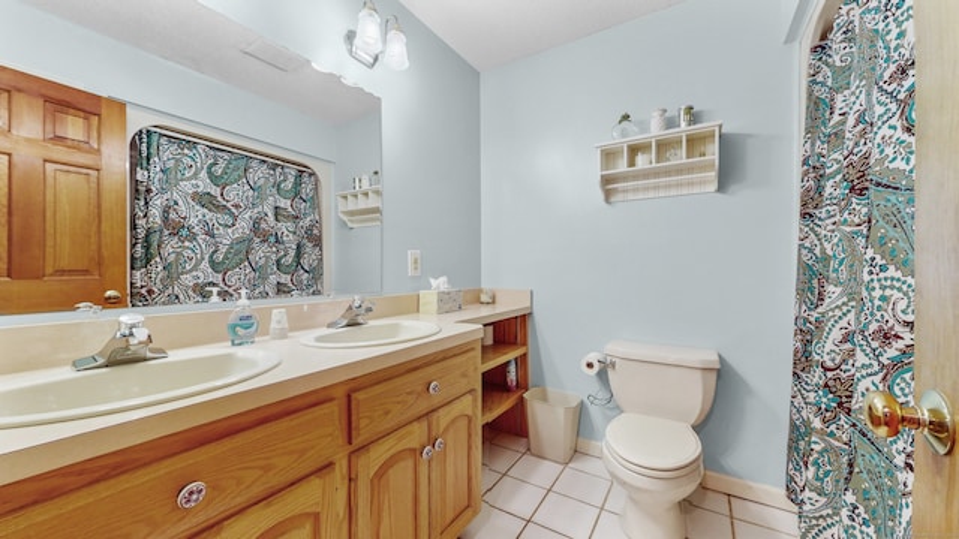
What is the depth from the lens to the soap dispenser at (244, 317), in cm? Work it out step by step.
Edges: (242, 288), (242, 345)
Actual size across the view ≈ 17.4 cm
Size in the image = 345 - 288 = 57 px
Focal length ≈ 340 px
Depth = focal length · actual size / size in the image = 340 · 17.4 / 57 = 103.8 cm
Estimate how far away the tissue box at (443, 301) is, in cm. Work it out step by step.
Edges: (418, 302), (463, 301)
Actual size across the view ≈ 22.8 cm
Size in the image = √((463 - 418)² + (302 - 301)²) = 45 px
Depth = focal length · actual size / size in the image = 340 · 22.8 / 45 = 172.3 cm
